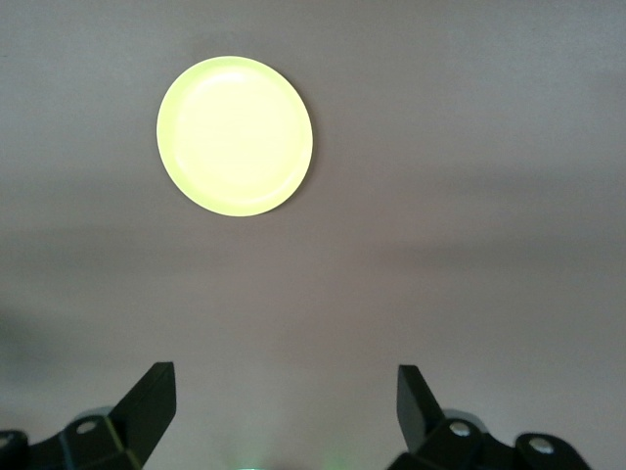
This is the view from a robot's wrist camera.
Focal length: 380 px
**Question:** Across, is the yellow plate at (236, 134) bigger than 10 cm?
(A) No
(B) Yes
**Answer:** (B)

